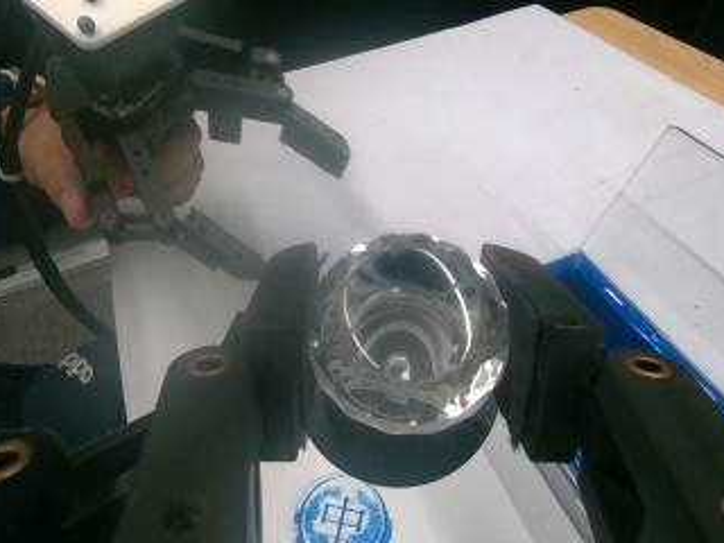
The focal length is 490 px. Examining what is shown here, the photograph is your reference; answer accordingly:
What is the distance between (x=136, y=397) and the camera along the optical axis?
0.264m

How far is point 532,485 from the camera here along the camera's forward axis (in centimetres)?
22.3

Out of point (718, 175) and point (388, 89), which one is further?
point (388, 89)

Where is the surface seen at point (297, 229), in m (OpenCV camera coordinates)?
(-0.045, -0.029, 0.342)

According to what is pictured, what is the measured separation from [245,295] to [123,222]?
0.344ft

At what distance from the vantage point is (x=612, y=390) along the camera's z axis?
6.7 cm

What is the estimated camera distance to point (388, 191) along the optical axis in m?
0.362

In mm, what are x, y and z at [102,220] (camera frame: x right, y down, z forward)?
(-114, -23, 216)

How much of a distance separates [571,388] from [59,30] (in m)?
0.192

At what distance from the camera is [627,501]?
2.43 inches

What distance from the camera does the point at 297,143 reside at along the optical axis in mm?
255

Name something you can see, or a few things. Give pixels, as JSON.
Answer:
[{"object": "faceted clear crystal knob", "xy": [406, 333]}]

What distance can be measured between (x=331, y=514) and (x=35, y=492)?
0.190m

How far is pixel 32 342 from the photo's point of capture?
1.036m

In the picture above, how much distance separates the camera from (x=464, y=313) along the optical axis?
3.15 inches

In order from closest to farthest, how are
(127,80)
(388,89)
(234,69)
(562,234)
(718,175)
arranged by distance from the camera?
(127,80) → (234,69) → (562,234) → (718,175) → (388,89)

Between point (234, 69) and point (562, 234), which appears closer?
point (234, 69)

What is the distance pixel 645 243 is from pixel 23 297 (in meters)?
1.250
